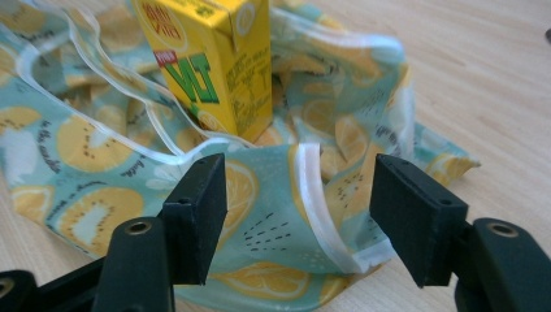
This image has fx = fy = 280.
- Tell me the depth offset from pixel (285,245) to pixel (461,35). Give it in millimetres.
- 154 mm.
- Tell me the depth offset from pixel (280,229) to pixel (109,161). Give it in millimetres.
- 32 mm.
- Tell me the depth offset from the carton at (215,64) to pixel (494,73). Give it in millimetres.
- 107 mm.
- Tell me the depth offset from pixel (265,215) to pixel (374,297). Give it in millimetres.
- 29 mm.
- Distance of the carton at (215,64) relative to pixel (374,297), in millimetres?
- 155 mm.
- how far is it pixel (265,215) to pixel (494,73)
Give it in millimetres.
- 259 mm.
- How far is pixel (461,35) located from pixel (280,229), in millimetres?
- 289 mm.
